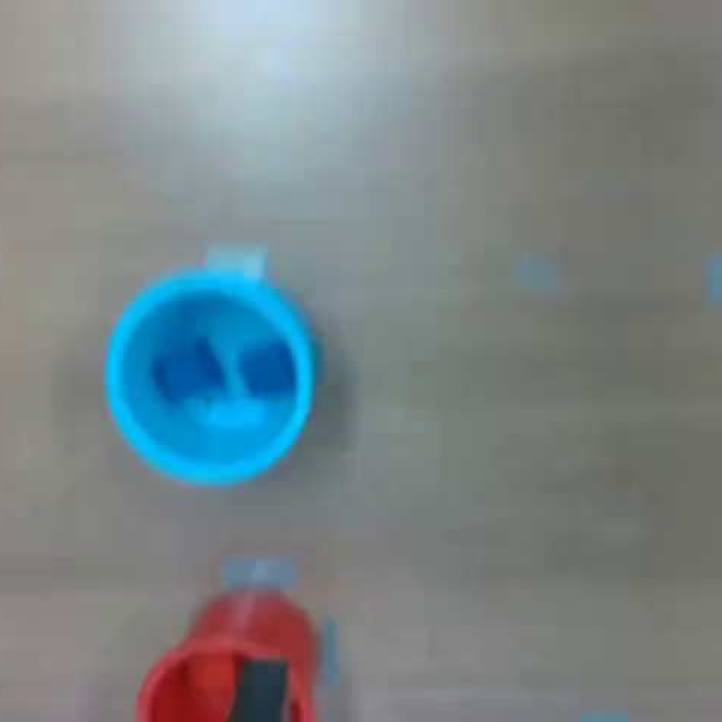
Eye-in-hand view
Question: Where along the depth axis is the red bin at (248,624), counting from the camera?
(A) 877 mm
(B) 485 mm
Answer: (B) 485 mm

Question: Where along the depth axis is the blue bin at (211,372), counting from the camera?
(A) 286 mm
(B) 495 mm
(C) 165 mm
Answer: (B) 495 mm

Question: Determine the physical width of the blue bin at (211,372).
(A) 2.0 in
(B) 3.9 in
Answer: (B) 3.9 in

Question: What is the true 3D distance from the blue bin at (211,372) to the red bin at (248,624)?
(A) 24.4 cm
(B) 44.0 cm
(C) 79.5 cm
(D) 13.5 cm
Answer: (D) 13.5 cm

